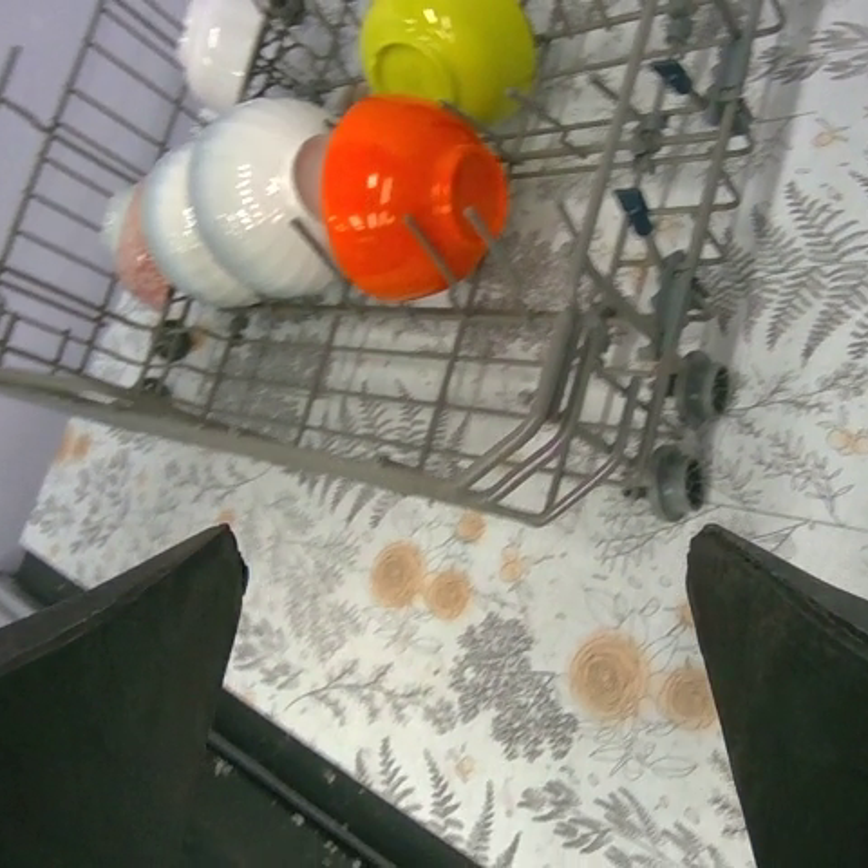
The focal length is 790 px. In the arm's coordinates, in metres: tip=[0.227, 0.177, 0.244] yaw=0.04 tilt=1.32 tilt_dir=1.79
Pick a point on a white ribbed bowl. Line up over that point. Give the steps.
White ribbed bowl: pixel (259, 149)
Going straight down, the gripper lands at: (794, 658)
Gap right in the image ~ -0.200 m
Gap up in the image ~ 0.271 m
Image right, in the arm's axes = (cos(yaw), sin(yaw)) = (cos(0.04), sin(0.04)) = (0.999, 0.040)
Image up, in the arm's axes = (-sin(yaw), cos(yaw)) = (-0.040, 0.999)
Move = gap right * image right + gap up * image up = -0.200 * (0.999, 0.040) + 0.271 * (-0.040, 0.999) = (-0.211, 0.263) m
Target = tip + move = (0.227, 0.177) + (-0.211, 0.263) = (0.016, 0.440) m
Distance to move = sqrt((-0.211)**2 + 0.263**2) = 0.337 m
Already lined up (within 0.02 m)? 0.337 >= 0.02, so no
